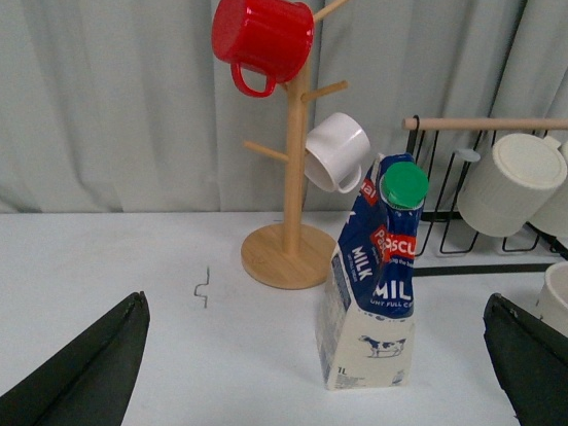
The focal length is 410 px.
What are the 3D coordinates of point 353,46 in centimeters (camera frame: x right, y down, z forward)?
(7.8, -18.7, 46.3)

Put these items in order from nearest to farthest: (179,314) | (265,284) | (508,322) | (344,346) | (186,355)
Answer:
(508,322) < (344,346) < (186,355) < (179,314) < (265,284)

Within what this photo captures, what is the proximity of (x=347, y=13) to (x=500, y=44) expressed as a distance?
0.651ft

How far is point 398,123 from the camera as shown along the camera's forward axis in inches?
21.27

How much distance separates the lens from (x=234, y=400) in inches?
14.00

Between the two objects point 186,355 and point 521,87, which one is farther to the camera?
point 521,87

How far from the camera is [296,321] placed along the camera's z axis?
43.8 centimetres

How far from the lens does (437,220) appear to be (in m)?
0.604

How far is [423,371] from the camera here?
0.387 metres

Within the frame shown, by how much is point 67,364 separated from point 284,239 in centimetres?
43.6

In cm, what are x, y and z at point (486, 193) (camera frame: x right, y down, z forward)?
(21.9, -2.1, 45.0)

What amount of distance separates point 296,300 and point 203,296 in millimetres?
106

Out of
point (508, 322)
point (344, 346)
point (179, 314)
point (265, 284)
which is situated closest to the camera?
point (508, 322)

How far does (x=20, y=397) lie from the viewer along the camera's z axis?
0.065m

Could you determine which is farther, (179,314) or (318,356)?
(179,314)

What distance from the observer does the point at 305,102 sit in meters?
0.410

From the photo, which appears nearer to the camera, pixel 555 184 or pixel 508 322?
pixel 508 322

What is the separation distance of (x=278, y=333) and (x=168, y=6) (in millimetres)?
363

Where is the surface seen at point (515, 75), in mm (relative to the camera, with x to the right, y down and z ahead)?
(281, -167, 503)

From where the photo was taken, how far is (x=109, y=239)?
1.818 ft

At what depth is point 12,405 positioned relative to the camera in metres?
0.063

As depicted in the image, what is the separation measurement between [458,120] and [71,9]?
44.3cm

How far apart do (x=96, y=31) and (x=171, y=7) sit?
0.277 feet
